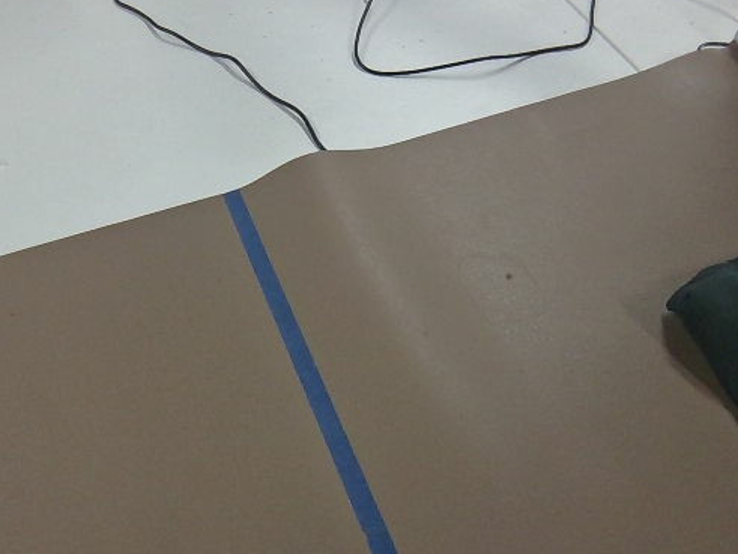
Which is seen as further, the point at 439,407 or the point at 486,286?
the point at 486,286

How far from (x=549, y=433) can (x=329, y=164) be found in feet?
0.660

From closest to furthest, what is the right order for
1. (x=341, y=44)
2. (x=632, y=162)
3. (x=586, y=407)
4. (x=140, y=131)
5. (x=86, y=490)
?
(x=86, y=490), (x=586, y=407), (x=632, y=162), (x=140, y=131), (x=341, y=44)

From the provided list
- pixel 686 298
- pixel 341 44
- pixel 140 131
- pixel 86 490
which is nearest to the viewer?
pixel 86 490

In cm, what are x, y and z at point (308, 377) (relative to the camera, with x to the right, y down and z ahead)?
(-2.9, 4.9, 34.0)

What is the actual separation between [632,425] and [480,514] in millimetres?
87

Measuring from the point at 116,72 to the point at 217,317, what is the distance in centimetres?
37.4

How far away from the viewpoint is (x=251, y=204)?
40.3 cm

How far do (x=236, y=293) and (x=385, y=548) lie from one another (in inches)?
5.95

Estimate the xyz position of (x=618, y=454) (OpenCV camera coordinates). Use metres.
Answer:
(0.114, 0.081, 0.320)

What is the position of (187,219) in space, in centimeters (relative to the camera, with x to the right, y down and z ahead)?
(-10.3, -3.2, 39.6)

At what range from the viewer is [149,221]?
1.295 feet

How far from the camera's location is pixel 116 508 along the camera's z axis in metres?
0.300

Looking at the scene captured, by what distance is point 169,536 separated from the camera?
294mm

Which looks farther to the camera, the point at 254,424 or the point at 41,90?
the point at 41,90

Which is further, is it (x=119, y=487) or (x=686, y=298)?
(x=686, y=298)

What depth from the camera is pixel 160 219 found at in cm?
39.6

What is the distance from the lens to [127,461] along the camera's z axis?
313 mm

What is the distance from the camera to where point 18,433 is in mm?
319

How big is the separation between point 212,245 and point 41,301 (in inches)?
3.65

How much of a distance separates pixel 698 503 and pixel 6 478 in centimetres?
30.6

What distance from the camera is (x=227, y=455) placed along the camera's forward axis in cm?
31.5

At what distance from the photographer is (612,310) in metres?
0.368
